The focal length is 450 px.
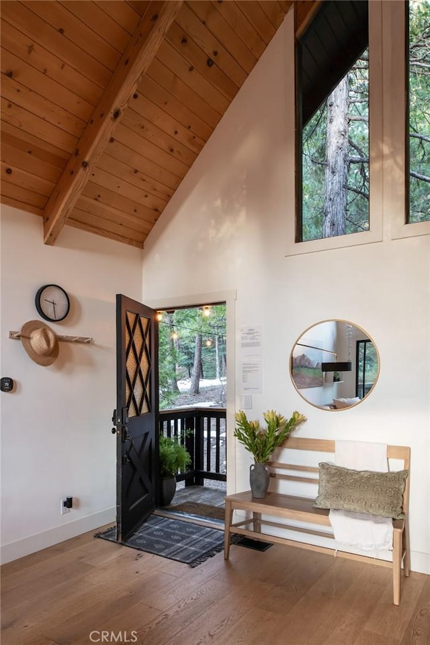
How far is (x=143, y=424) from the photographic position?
429 cm

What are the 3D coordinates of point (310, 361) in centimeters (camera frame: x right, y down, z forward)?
(78, 32, 373)

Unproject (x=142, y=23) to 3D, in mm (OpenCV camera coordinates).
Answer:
(-498, -2058, 3133)

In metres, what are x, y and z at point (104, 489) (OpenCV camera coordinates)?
(-1.04, 1.57, 4.27)

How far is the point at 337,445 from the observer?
3.51m

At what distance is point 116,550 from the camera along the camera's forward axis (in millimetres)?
3594

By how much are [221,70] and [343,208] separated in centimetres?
164

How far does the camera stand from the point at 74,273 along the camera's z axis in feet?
13.6

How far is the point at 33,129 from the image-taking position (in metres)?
3.32

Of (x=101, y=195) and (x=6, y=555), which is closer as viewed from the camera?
(x=6, y=555)

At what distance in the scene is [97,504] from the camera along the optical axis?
13.7ft

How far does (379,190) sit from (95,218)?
251 cm

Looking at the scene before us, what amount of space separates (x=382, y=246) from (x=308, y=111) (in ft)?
4.73

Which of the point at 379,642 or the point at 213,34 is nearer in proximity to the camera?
the point at 379,642

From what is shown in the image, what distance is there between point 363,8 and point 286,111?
937 millimetres

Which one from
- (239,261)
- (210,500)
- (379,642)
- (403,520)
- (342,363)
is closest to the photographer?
(379,642)

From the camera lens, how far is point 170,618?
2602 millimetres

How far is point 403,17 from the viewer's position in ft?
11.2

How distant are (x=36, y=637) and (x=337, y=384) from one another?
2.54 m

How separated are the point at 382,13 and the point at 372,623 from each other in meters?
4.20

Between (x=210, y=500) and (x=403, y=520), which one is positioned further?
(x=210, y=500)

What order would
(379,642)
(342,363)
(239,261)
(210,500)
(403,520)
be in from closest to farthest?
(379,642), (403,520), (342,363), (239,261), (210,500)

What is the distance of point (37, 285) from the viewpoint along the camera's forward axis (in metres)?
3.79
